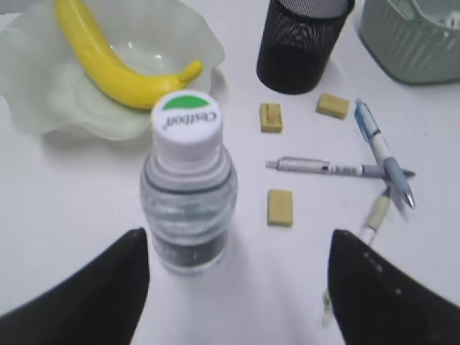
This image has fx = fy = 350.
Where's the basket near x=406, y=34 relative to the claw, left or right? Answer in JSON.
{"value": "right"}

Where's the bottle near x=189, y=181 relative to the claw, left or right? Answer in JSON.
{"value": "left"}

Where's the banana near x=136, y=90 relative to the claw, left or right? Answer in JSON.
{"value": "left"}

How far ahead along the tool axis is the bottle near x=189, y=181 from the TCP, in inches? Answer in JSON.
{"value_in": 1.9}

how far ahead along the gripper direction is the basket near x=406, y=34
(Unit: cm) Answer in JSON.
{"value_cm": 29.5}

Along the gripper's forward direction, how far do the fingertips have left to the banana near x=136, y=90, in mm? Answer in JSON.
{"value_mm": 235}

